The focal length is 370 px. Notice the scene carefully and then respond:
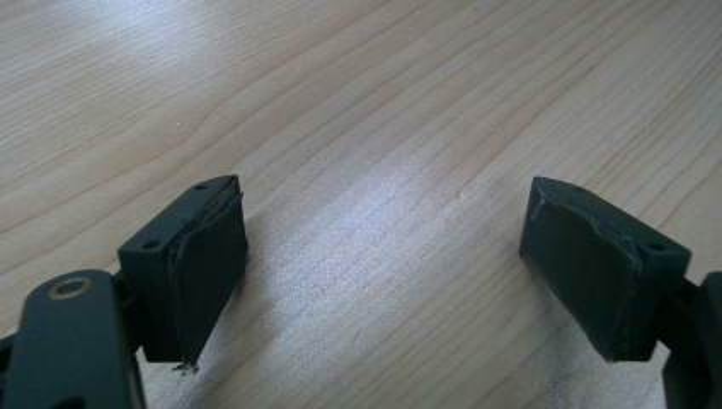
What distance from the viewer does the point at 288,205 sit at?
111 millimetres

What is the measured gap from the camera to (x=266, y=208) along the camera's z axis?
11.0 cm

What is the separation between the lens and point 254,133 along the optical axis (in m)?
0.121

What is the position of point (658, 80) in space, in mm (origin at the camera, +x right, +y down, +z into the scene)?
(109, -45, 134)

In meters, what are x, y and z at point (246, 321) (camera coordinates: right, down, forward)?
(-0.030, 0.031, 0.097)

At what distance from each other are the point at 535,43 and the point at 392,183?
84 mm

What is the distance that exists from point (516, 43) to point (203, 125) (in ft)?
0.390

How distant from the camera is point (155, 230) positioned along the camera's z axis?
60 millimetres

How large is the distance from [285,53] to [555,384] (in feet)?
0.440

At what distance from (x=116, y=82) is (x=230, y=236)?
9.4cm

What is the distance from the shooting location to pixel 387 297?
100 millimetres

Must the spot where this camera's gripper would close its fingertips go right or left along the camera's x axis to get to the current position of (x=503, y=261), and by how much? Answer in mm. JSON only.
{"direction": "right", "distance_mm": 31}

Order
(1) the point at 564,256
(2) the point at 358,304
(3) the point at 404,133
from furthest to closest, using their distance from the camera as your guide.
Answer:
(3) the point at 404,133, (2) the point at 358,304, (1) the point at 564,256

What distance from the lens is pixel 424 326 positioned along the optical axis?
0.097 meters

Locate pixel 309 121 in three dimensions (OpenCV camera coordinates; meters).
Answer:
(-0.017, -0.028, 0.123)

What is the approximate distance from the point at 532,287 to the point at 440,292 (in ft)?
0.085

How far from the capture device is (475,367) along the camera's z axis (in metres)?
0.093

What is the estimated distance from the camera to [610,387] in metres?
0.092

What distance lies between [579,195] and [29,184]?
0.147 meters

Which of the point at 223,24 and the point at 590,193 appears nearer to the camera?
the point at 590,193

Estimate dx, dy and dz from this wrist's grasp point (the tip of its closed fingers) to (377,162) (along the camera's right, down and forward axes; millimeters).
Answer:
(-5, -15, 6)

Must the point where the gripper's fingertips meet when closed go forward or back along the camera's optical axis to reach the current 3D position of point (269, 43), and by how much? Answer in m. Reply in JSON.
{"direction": "forward", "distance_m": 0.026}

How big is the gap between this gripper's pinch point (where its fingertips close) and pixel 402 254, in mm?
14

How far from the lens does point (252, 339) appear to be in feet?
0.311

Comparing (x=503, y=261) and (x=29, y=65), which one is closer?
(x=503, y=261)

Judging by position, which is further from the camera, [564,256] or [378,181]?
[378,181]

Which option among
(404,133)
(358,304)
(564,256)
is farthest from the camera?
(404,133)
